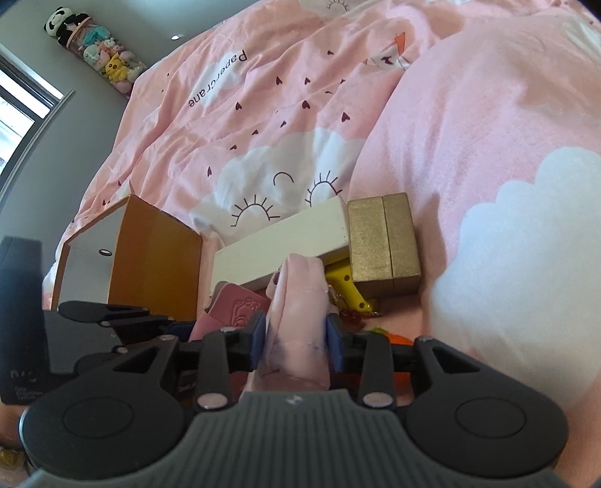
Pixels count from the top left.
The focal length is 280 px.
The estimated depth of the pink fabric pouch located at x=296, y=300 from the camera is 13.7 cm.
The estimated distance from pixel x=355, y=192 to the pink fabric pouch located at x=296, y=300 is 15.1 cm.
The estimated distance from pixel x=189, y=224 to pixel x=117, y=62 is 187.8 cm.
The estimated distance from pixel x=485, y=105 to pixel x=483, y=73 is 3.6 cm.
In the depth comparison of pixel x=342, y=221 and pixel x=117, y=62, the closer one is pixel x=342, y=221.
